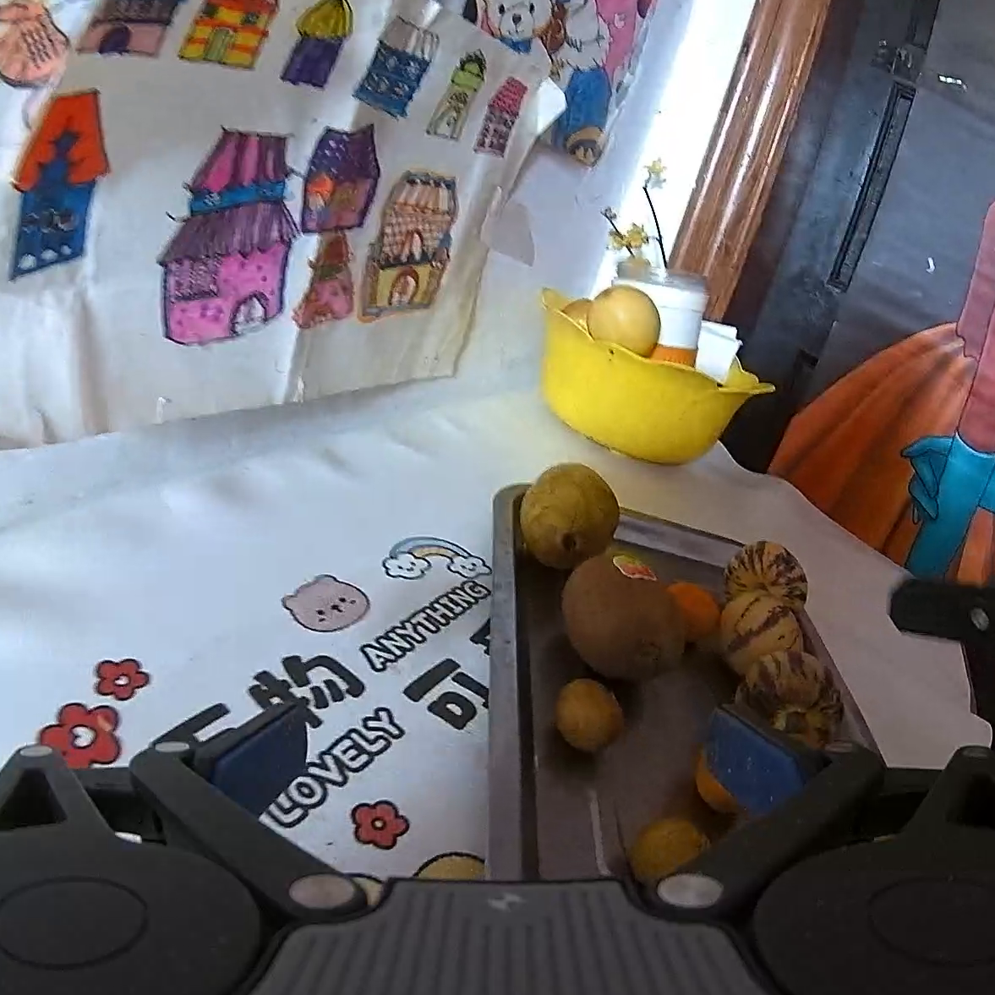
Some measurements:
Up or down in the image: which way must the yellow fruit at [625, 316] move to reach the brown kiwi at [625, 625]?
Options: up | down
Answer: down
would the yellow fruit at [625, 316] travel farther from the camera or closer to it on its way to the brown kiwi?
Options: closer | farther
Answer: closer
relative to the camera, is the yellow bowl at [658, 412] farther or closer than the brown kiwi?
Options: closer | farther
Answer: farther
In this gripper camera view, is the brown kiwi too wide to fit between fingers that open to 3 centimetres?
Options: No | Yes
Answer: Yes
